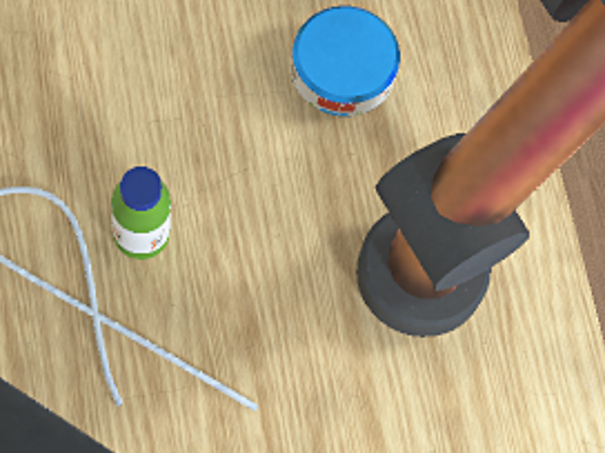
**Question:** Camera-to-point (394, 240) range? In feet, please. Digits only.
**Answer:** 4.3

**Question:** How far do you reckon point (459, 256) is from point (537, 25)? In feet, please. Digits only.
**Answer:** 4.3

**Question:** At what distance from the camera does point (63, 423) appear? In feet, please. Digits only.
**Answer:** 2.4

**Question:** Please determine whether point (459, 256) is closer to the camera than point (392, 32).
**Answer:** Yep.

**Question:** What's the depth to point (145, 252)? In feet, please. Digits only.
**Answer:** 4.4

